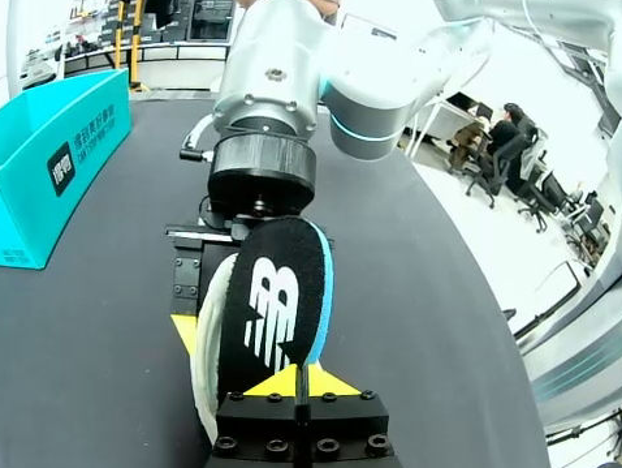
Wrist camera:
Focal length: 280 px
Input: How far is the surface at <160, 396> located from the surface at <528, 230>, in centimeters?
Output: 407.7
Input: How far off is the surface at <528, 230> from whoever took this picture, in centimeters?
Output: 285.6
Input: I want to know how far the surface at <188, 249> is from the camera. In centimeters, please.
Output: 19.8
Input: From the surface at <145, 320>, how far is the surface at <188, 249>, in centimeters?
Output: 9.7
